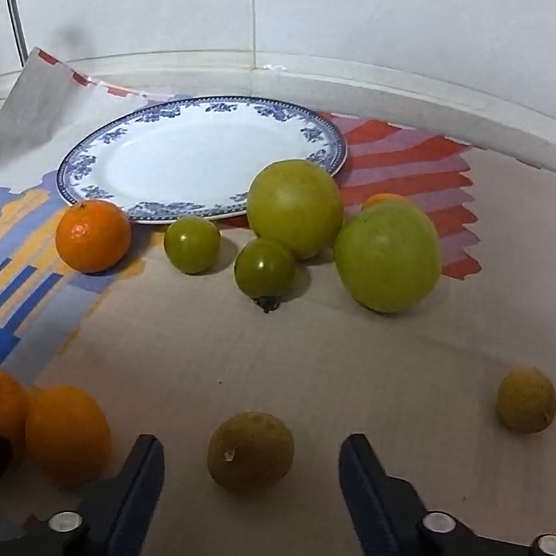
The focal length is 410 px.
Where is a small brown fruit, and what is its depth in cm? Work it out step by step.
Position in the image: (251, 451)
Opposite edges: (207, 453), (294, 453)
Apparent size = 294 - 207 = 87 px
Actual size ≈ 2.7 cm
Depth = focal length × actual size / apparent size = 410 × 2.7 / 87 = 12.7 cm
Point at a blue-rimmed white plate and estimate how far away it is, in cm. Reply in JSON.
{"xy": [85, 161], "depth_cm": 28.2}
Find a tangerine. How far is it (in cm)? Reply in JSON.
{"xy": [94, 235], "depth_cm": 18.9}
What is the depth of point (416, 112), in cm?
29.9
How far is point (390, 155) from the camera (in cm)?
29.4
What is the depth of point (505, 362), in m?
0.16
